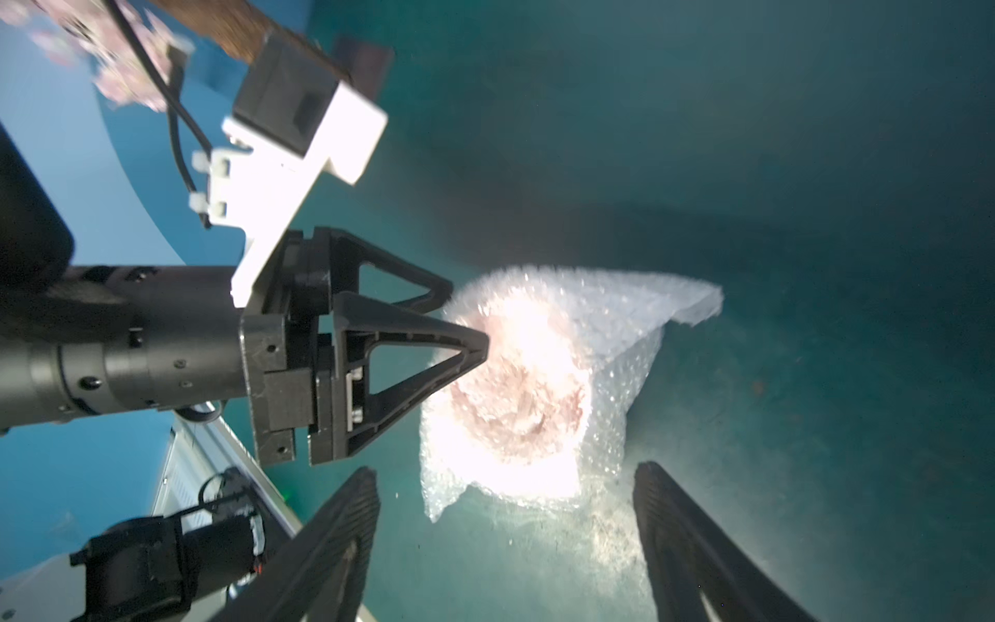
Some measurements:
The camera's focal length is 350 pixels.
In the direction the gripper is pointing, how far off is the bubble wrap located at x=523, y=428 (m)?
0.066 m.
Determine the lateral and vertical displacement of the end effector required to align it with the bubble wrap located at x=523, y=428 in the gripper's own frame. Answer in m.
Right: 0.013 m, then down: 0.040 m.
